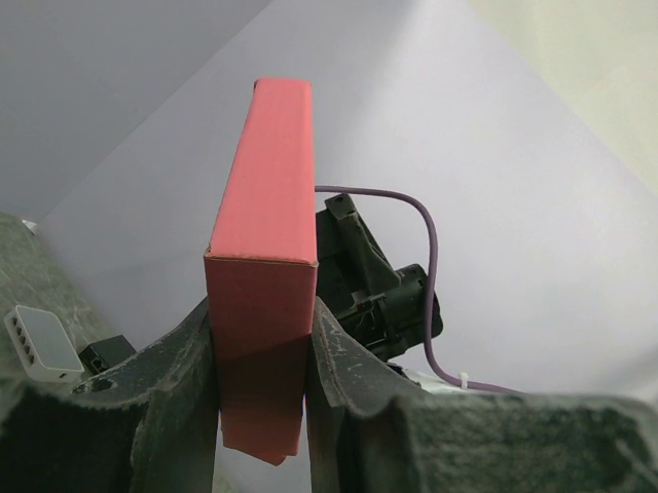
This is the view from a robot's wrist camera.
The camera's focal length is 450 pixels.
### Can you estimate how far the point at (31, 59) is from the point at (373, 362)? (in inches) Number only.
26.3

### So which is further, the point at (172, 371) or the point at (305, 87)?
point at (305, 87)

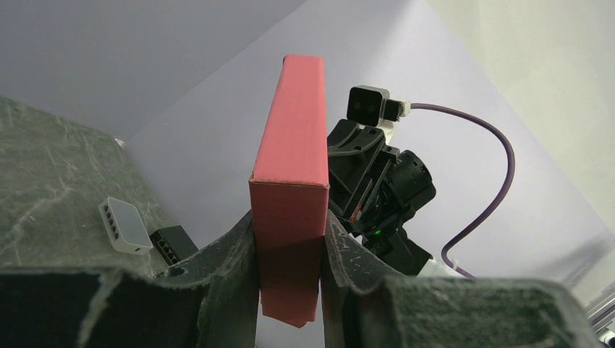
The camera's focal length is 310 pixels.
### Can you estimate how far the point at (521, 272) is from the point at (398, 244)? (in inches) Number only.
23.7

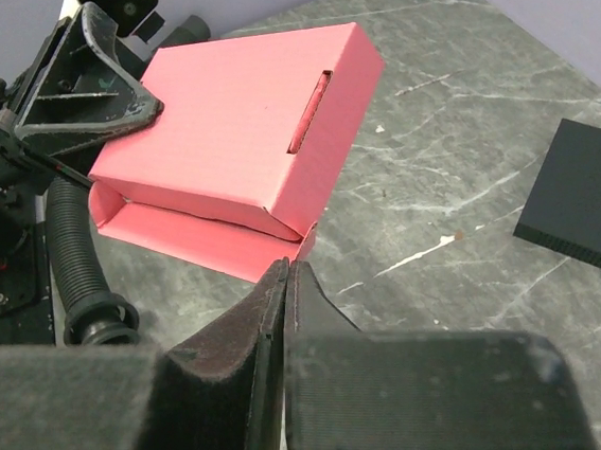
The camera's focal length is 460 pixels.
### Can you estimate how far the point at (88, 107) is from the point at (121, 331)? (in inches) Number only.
10.3

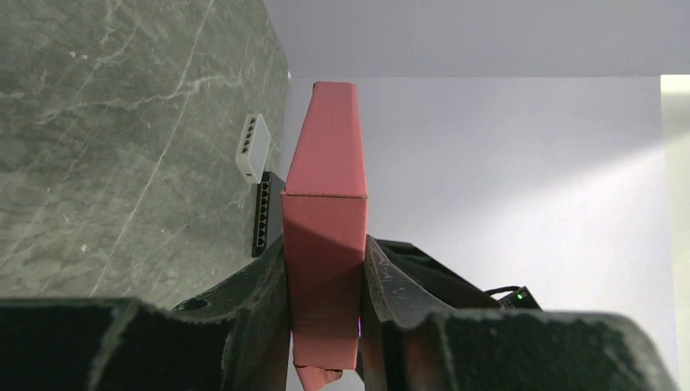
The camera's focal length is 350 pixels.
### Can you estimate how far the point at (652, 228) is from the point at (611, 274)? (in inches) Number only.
5.6

